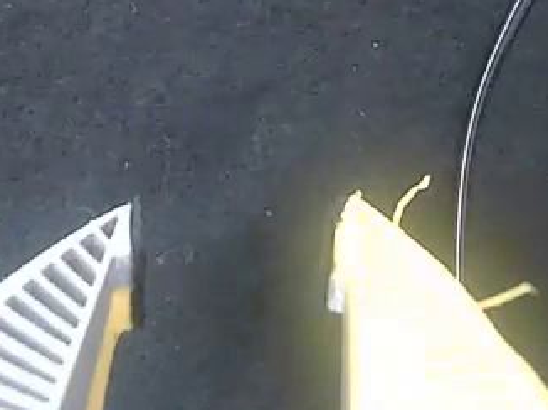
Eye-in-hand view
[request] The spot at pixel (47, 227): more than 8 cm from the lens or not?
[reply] yes
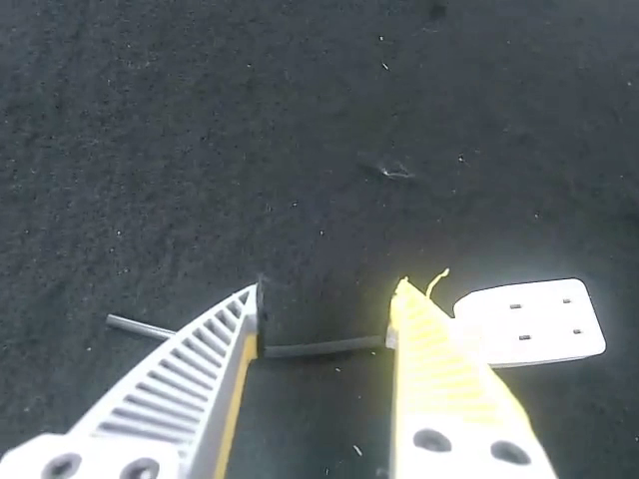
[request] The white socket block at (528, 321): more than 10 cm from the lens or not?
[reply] yes
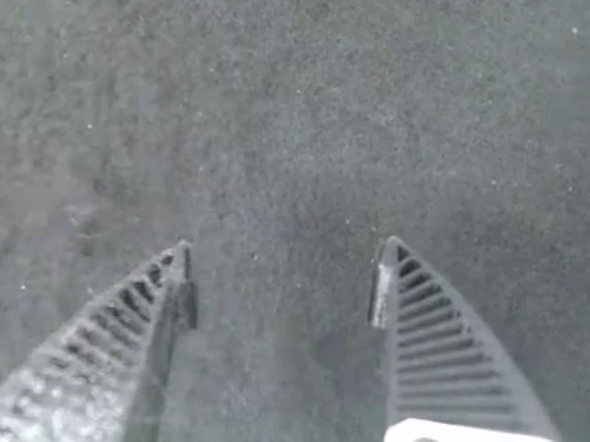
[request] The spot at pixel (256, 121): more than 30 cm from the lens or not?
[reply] no
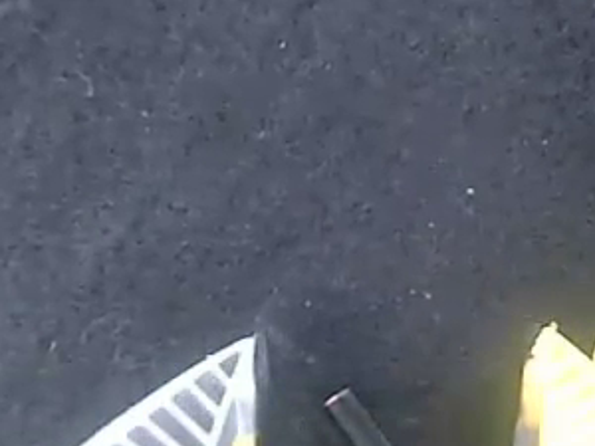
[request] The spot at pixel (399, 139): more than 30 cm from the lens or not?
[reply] no
